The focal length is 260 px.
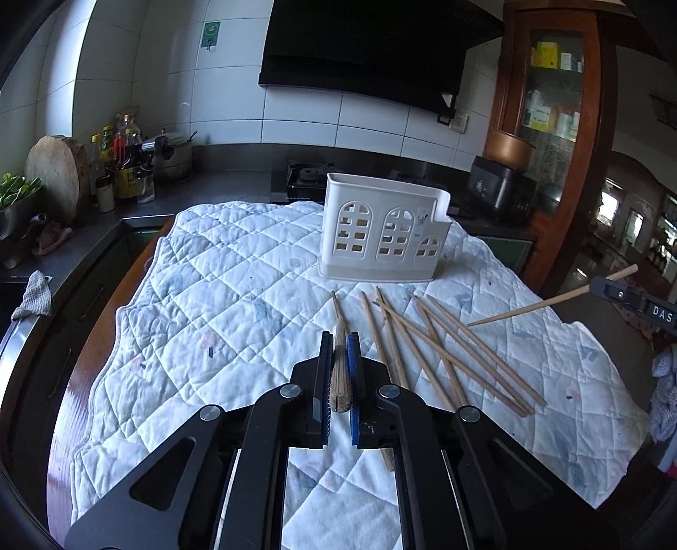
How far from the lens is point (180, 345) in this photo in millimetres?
237

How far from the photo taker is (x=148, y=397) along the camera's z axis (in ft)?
0.58

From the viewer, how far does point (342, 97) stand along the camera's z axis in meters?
0.94

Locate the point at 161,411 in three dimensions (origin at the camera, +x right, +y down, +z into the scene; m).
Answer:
(-0.163, 0.125, 0.170)

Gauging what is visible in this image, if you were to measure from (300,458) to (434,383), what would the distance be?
15.3 cm

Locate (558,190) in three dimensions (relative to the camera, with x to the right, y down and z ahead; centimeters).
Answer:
(101.4, -38.9, 86.0)

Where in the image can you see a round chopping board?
[53,174]

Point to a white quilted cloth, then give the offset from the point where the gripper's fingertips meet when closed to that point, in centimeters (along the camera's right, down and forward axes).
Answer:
(220,296), offset (-15.8, -0.5, 18.5)

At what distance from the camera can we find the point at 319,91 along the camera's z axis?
0.91 m

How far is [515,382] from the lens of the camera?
0.25 m

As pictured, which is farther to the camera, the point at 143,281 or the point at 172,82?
the point at 172,82

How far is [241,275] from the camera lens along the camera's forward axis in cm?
36.0

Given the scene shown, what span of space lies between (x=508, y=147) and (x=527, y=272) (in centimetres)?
58.4

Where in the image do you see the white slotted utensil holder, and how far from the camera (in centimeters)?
(383, 235), 35.4 centimeters

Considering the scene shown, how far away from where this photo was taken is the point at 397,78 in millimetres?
869

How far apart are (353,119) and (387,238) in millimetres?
913

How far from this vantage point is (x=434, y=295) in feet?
1.27

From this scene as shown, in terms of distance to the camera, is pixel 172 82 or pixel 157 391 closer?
pixel 157 391

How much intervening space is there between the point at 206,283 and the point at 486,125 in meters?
1.53

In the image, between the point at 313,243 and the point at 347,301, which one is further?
the point at 313,243
